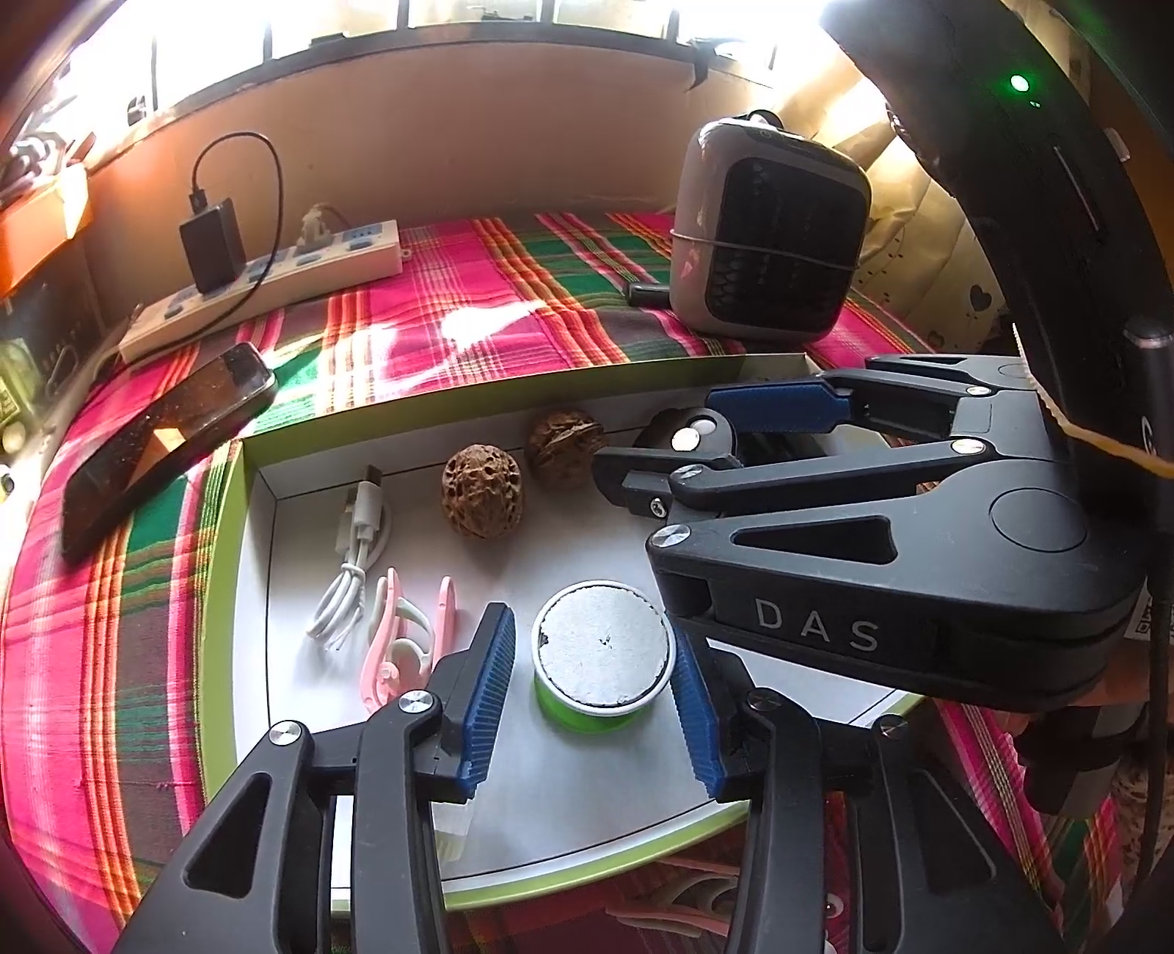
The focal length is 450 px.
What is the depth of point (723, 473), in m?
0.093
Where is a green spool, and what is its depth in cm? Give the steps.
Pixel: (602, 657)
Opposite edges: (532, 659), (675, 651)
Size in the image = sqrt((675 - 532)**2 + (659 - 651)**2) = 143 px
Real size ~ 3.3 cm
Depth = focal length * real size / size in the image = 450 * 3.3 / 143 = 10.4 cm
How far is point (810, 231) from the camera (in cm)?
19.2
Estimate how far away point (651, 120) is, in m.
0.354
